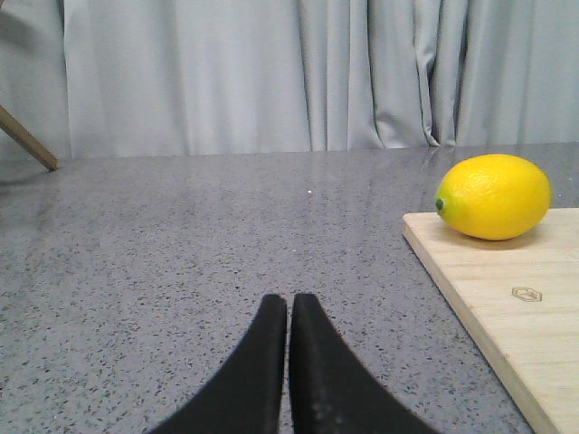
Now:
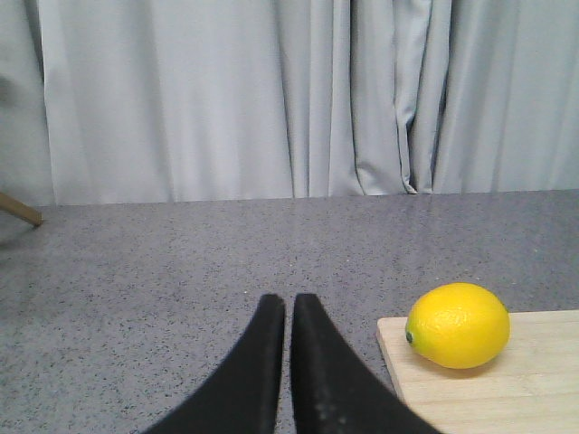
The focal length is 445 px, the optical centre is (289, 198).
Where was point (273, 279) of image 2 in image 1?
[291, 200]
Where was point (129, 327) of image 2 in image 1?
[141, 231]
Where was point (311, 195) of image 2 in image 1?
[329, 149]
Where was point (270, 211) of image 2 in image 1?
[288, 159]
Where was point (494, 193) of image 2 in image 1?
[520, 145]
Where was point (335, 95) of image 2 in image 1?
[352, 38]
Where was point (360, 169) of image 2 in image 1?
[379, 122]
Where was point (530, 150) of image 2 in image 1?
[557, 100]
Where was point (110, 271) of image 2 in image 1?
[124, 197]
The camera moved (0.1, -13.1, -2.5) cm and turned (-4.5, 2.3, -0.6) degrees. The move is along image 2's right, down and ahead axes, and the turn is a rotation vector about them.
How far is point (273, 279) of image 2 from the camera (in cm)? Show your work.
Same point in image 1: (291, 200)
Lens distortion: small
Without the rotation = (291, 200) rotated by (4.5, -2.3, 0.6) degrees = (273, 165)
Disparity in y = 165 - 279 = -114 px
Pixels from centre = 165 - 198 = -33 px
Depth = (focal length * move down - pixels from centre * move ahead) / disparity = (445 * (-13.1) - (-33) * (-2.5)) / (-114) = (-5829.5 - 82.5) / (-114) = -5912 / (-114) = 51.9 cm
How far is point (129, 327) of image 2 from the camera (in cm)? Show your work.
Same point in image 1: (141, 231)
Lens distortion: small
Without the rotation = (141, 231) rotated by (4.5, -2.3, 0.6) degrees = (121, 195)
Disparity in y = 195 - 327 = -132 px
Pixels from centre = 195 - 198 = -3 px
Depth = (focal length * move down - pixels from centre * move ahead) / disparity = (445 * (-13.1) - (-3) * (-2.5)) / (-132) = (-5829.5 - 7.5) / (-132) = -5837 / (-132) = 44.2 cm
